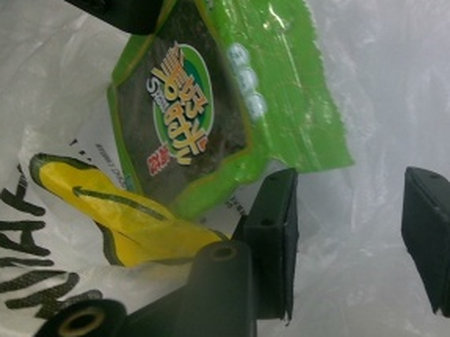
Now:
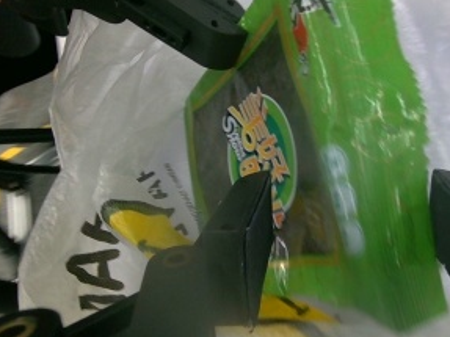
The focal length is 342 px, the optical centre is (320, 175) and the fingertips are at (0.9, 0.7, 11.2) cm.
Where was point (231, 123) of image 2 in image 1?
[154, 82]
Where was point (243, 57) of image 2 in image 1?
[161, 21]
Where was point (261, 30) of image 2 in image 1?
out of view
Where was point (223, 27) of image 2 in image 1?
out of view
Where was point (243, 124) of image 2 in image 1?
[165, 79]
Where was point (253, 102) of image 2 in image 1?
[172, 56]
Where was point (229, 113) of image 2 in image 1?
[152, 74]
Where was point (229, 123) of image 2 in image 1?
[153, 83]
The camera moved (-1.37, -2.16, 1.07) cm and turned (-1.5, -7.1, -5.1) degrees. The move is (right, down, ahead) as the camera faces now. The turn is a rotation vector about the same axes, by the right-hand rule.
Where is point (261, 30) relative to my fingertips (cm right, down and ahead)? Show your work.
In image 1: out of view, so can't triangulate
Estimated depth: about 10.0 cm
Right of the camera = (x - centre x) * depth / focal length = (261 - 320) * 10.0 / 342 = -1.7 cm
Down from the camera = (y - centre y) * depth / focal length = (30 - 175) * 10.0 / 342 = -4.2 cm
From the fingertips = (right, down, depth) - fingertips = (-1.7, -4.2, 10.0) - (0.9, 0.7, 11.2) = (-2.6, -4.9, -1.2) cm
Between the fingers? no
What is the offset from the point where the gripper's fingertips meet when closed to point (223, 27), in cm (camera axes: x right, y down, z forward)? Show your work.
In image 1: out of view, so can't triangulate
Estimated depth: about 13.0 cm
Right of the camera = (x - centre x) * depth / focal length = (223 - 320) * 13.0 / 342 = -3.7 cm
Down from the camera = (y - centre y) * depth / focal length = (27 - 175) * 13.0 / 342 = -5.6 cm
From the fingertips = (right, down, depth) - fingertips = (-3.7, -5.6, 13.0) - (0.9, 0.7, 11.2) = (-4.6, -6.3, 1.8) cm
Between the fingers? no
